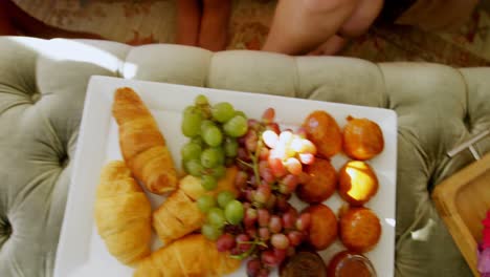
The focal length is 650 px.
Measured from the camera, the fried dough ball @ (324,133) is 74.0 centimeters away.
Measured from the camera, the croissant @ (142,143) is 72.6 centimeters away.
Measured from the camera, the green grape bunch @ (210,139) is 70.7 centimeters away.
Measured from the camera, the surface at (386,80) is 83.9 centimeters away.
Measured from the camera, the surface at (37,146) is 76.6 centimeters away.
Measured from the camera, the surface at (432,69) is 84.5 centimeters away.
